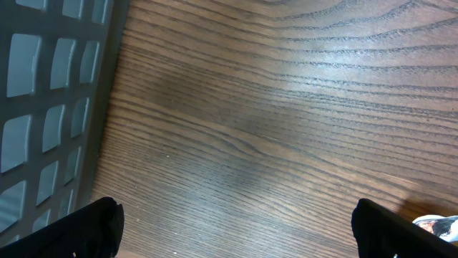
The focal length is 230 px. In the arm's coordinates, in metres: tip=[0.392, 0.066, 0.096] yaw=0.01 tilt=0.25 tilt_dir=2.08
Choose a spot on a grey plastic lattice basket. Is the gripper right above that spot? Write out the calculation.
Grey plastic lattice basket: at (61, 33)
Spot straight below the gripper: (243, 140)
Gap right in the picture ≈ -0.081 m
Gap up in the picture ≈ 0.073 m
Picture right, in the arm's axes = (cos(yaw), sin(yaw)) = (cos(0.01), sin(0.01)) = (1.000, 0.010)
Picture up, in the arm's axes = (-sin(yaw), cos(yaw)) = (-0.010, 1.000)
Move = gap right · picture right + gap up · picture up = -0.081 · (1.000, 0.010) + 0.073 · (-0.010, 1.000) = (-0.082, 0.072) m
Target = tip + move = (0.392, 0.066) + (-0.082, 0.072) = (0.310, 0.138) m
Distance to move = √((-0.082)² + 0.072²) = 0.109 m
Lined up (within 0.02 m)? 0.109 ≥ 0.02, so no
